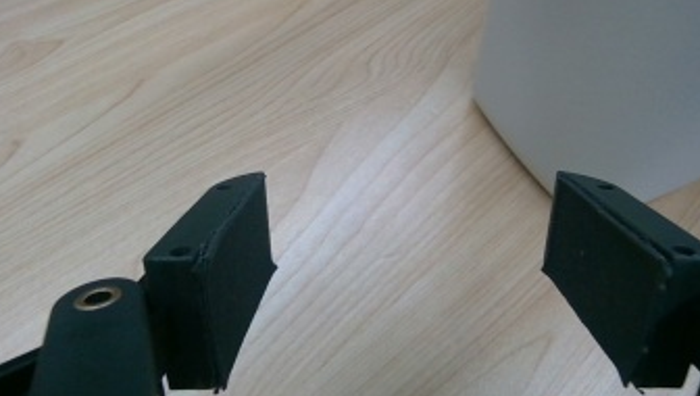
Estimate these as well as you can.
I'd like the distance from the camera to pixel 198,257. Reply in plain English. The camera is 74 millimeters from pixel 198,257.
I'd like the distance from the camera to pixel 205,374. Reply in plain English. The camera is 79 millimeters from pixel 205,374.
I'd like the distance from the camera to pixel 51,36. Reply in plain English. The camera is 272 millimeters from pixel 51,36.
